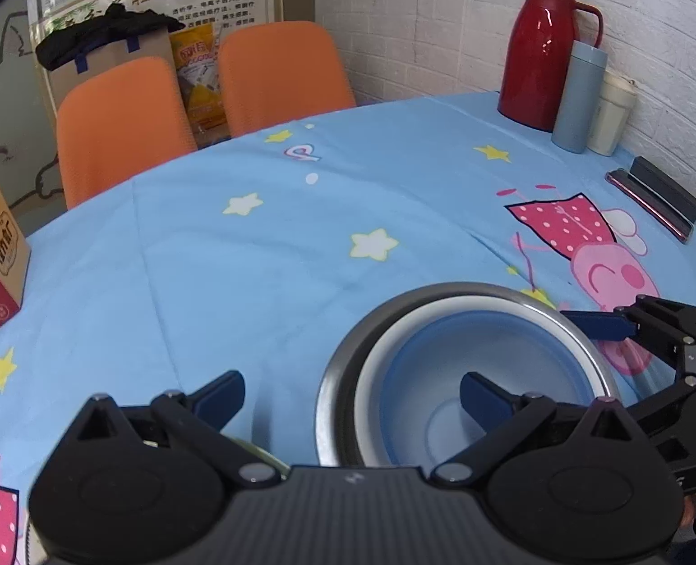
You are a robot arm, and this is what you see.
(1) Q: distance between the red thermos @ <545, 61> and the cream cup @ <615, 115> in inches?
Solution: Approximately 5.8 inches.
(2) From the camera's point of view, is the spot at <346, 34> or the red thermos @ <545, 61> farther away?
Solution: The more distant is the spot at <346, 34>.
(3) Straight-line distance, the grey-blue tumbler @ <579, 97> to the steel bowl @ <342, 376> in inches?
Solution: 20.5 inches
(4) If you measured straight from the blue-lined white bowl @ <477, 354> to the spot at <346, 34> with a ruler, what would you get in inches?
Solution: The distance is about 48.2 inches.
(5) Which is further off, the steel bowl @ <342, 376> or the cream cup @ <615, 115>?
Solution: I'd go with the cream cup.
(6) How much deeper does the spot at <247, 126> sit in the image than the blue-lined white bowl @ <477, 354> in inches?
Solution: The spot at <247, 126> is farther by 24.7 inches.
